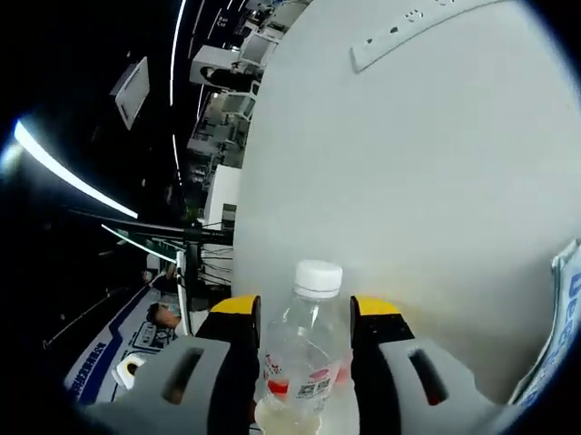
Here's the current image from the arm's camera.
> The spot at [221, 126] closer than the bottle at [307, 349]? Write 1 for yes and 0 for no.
0
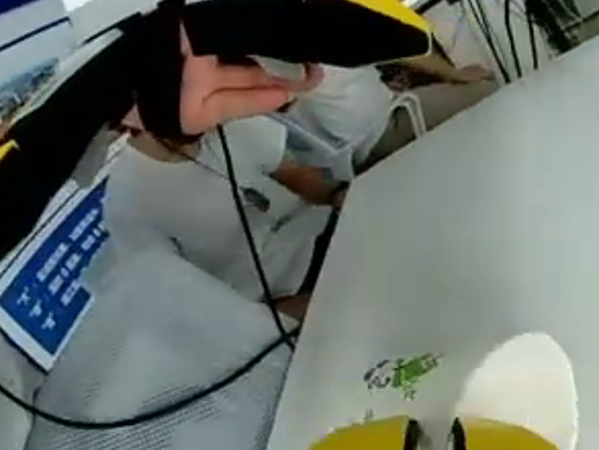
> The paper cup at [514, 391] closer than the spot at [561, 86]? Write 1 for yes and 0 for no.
1
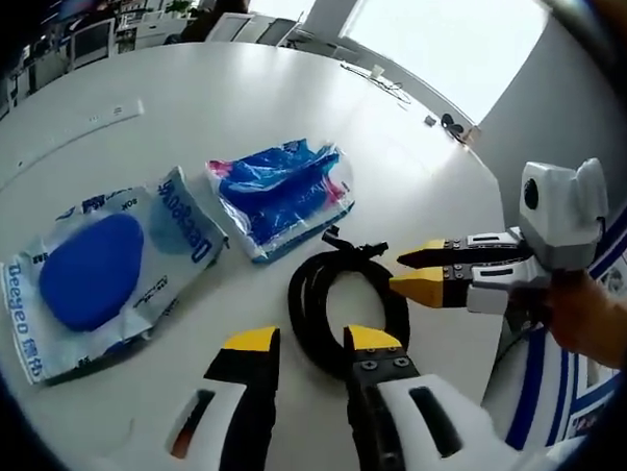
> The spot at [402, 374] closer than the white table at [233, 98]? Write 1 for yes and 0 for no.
1
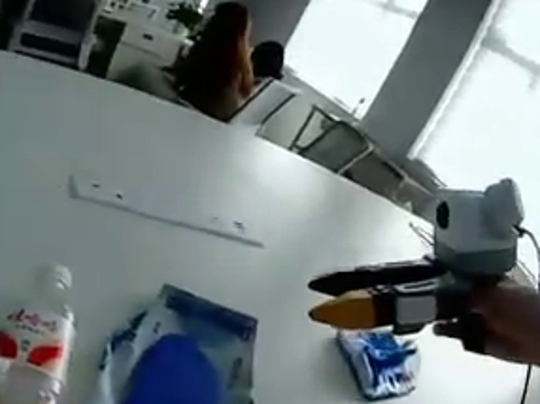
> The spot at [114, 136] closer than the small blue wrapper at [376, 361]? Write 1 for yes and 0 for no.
0
